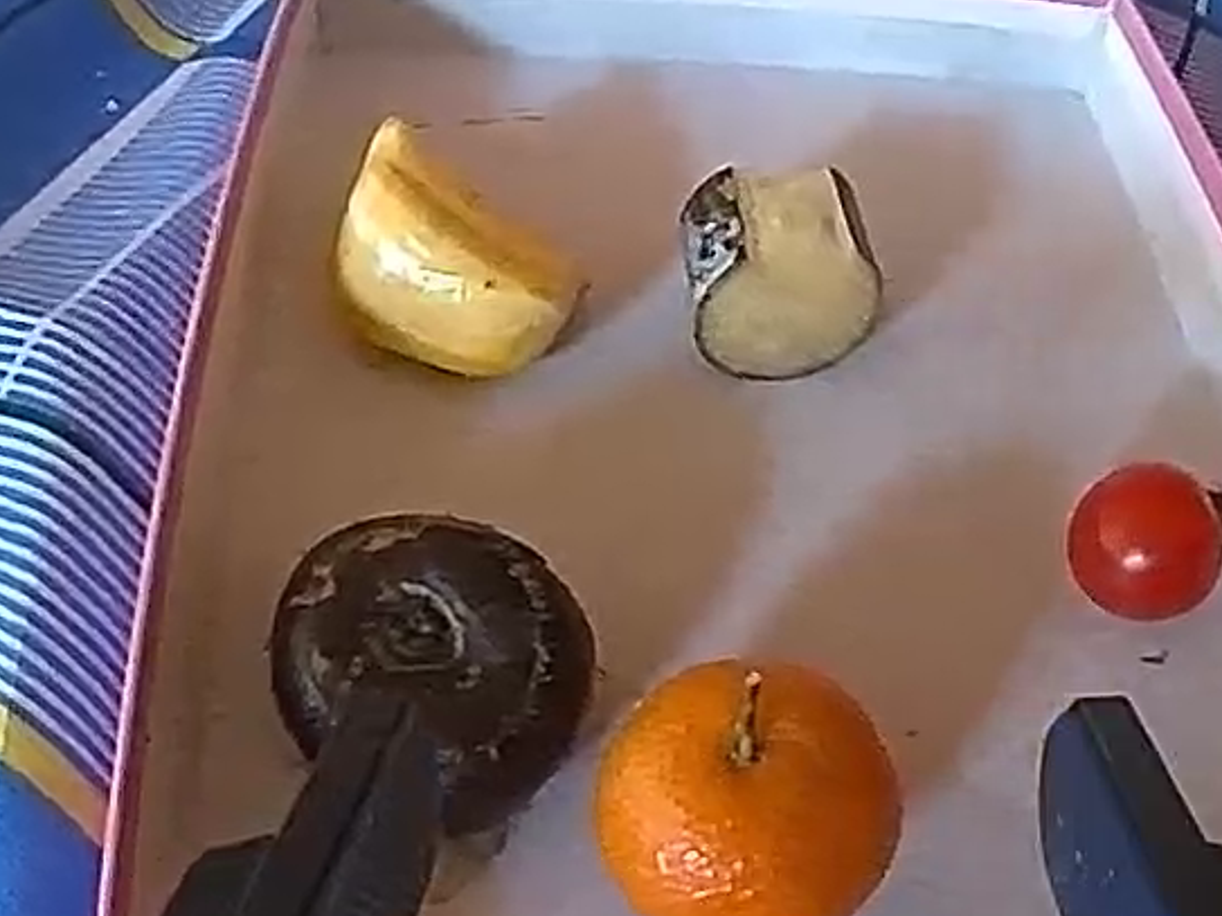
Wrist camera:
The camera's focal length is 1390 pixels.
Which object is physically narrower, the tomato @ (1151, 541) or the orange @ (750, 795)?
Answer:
the tomato
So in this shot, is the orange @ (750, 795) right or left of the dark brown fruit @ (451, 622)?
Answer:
right
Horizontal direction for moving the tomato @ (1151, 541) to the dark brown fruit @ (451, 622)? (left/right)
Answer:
left
